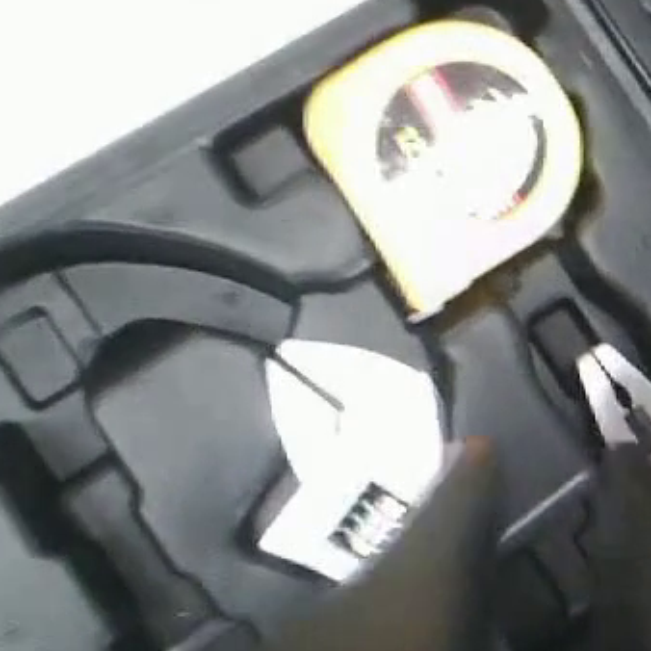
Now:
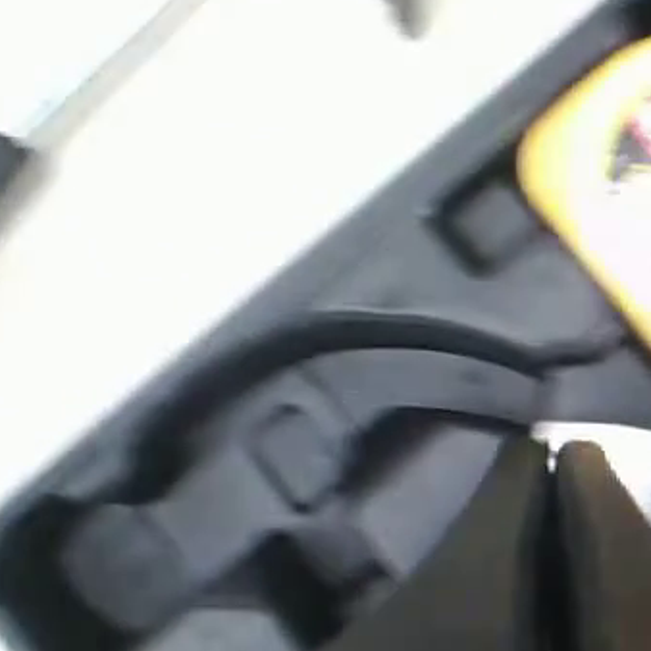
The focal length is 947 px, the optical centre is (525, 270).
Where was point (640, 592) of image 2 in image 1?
on the gripper
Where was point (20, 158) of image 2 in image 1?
out of view
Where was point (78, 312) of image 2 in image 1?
out of view
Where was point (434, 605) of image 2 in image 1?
on the gripper
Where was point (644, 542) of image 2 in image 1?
on the gripper
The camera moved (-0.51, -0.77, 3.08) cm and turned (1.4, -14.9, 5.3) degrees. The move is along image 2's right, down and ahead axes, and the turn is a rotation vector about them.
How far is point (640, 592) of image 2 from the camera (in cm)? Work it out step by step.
Match in image 1: it moves with the camera, so can't triangulate
Estimated depth ≈ 8.1 cm
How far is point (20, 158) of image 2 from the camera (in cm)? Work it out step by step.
Match in image 1: out of view, so can't triangulate
Estimated depth ≈ 23.6 cm
